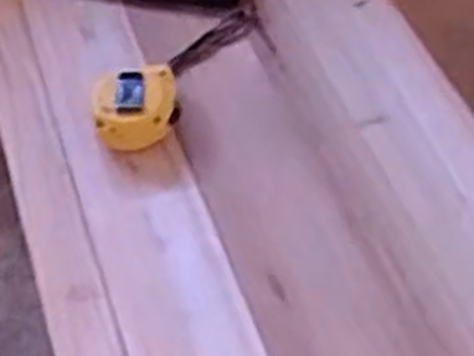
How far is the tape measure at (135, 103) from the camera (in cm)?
66.5
